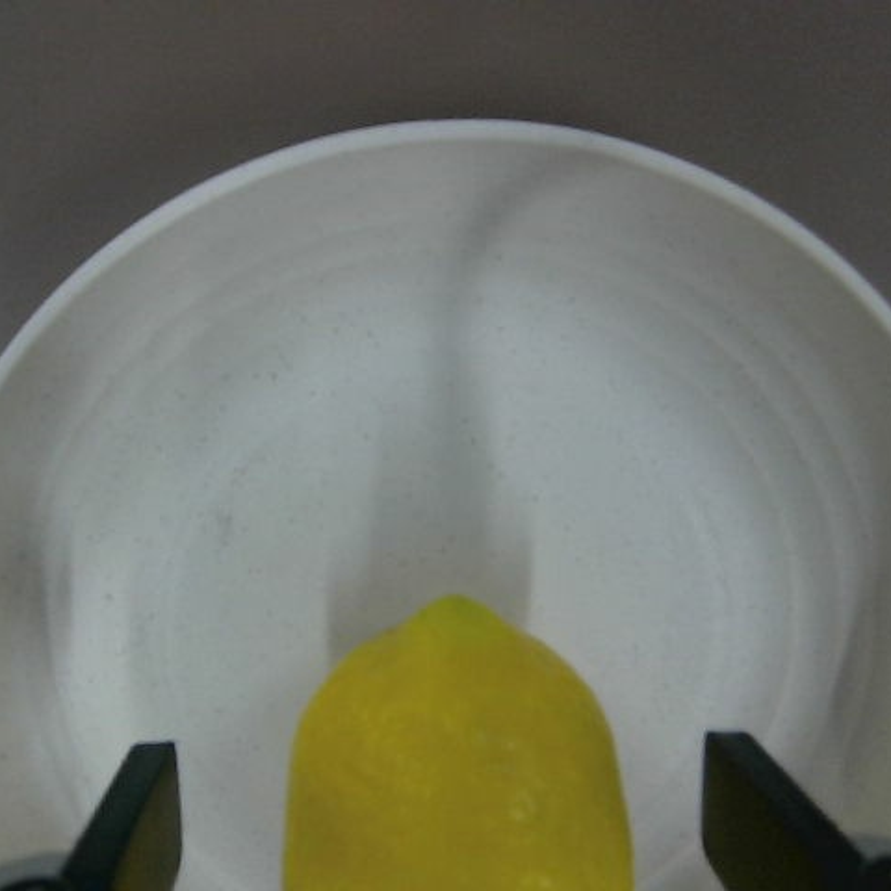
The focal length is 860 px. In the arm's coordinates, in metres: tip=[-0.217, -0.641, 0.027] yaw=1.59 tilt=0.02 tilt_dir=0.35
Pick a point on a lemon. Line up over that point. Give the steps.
Lemon: at (455, 765)
Going straight down, the gripper lands at: (434, 756)
Offset right in the picture ≈ 0.001 m
Offset up in the picture ≈ 0.015 m
Picture right, in the arm's axes = (cos(yaw), sin(yaw)) = (cos(1.59), sin(1.59)) = (-0.019, 1.000)
Picture up, in the arm's axes = (-sin(yaw), cos(yaw)) = (-1.000, -0.019)
Move = offset right * picture right + offset up * picture up = 0.001 * (-0.019, 1.000) + 0.015 * (-1.000, -0.019) = (-0.015, 0.001) m
Goal = tip + move = (-0.217, -0.641) + (-0.015, 0.001) = (-0.232, -0.640) m
Distance to move = sqrt((-0.015)^2 + 0.001^2) = 0.015 m
Lined up to begin with (within 0.02 m)? 0.015 < 0.02, so yes
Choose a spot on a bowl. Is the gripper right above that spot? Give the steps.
Bowl: at (522, 366)
Going straight down, the gripper lands at: (434, 756)
Offset right in the picture ≈ 0.019 m
Offset up in the picture ≈ 0.072 m
Picture right, in the arm's axes = (cos(yaw), sin(yaw)) = (cos(1.59), sin(1.59)) = (-0.019, 1.000)
Picture up, in the arm's axes = (-sin(yaw), cos(yaw)) = (-1.000, -0.019)
Move = offset right * picture right + offset up * picture up = 0.019 * (-0.019, 1.000) + 0.072 * (-1.000, -0.019) = (-0.072, 0.018) m
Goal = tip + move = (-0.217, -0.641) + (-0.072, 0.018) = (-0.289, -0.623) m
Distance to move = sqrt((-0.072)^2 + 0.018^2) = 0.074 m
Lined up (within 0.02 m)? 0.074 >= 0.02, so no
